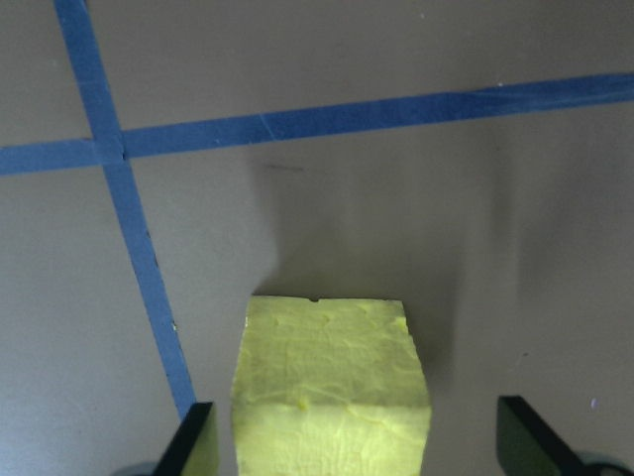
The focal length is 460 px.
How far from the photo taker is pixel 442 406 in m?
0.212

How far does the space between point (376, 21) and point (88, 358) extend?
18.0 cm

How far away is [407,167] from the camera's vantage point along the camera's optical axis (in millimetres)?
166

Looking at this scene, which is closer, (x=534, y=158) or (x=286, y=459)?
(x=286, y=459)

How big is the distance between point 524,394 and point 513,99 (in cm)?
13.3

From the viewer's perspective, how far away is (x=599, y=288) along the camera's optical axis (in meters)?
0.186

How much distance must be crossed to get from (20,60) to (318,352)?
139mm

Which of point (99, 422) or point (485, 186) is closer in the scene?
point (485, 186)

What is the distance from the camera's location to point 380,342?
162 millimetres

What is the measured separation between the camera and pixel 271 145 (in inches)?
6.39

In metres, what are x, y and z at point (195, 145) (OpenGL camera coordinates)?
(-0.044, 0.033, -0.162)

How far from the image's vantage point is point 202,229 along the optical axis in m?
0.176

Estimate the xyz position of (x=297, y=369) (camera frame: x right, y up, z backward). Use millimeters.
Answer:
(-7, -42, -148)

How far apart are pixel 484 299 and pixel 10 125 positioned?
190 millimetres

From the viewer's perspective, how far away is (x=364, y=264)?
18.2 centimetres

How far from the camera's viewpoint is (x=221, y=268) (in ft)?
0.598

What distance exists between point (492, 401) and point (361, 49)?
0.538 ft

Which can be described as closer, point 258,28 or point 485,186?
point 258,28

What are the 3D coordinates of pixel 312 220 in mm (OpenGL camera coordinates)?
(-3, 6, -174)

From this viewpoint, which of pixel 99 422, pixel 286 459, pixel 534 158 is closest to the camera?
pixel 286 459

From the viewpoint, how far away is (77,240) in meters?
0.177

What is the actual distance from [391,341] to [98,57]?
0.454 ft

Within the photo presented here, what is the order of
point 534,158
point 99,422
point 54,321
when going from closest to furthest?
point 534,158 < point 54,321 < point 99,422
